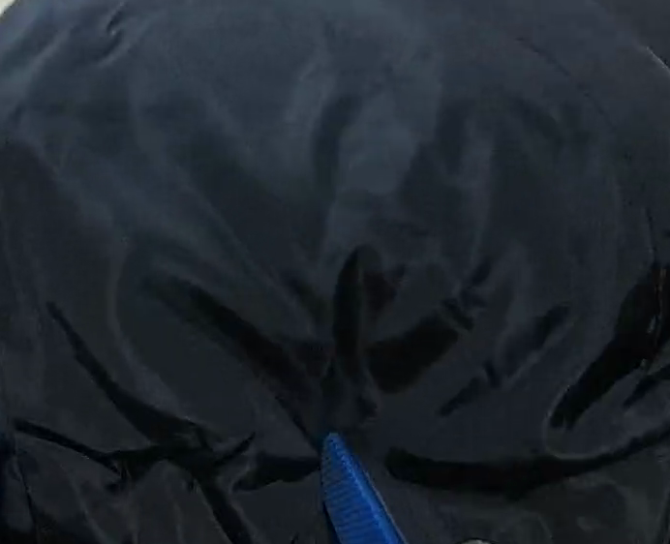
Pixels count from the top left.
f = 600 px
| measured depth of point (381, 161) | 119 mm |
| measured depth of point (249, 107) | 119 mm |
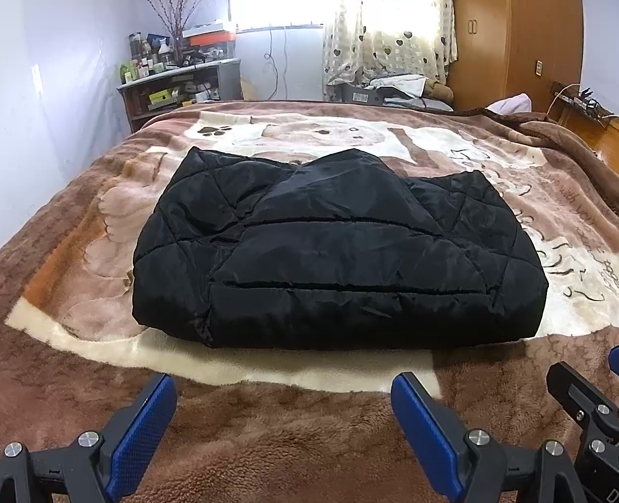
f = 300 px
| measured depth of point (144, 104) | 1649 mm |
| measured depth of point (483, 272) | 290 mm |
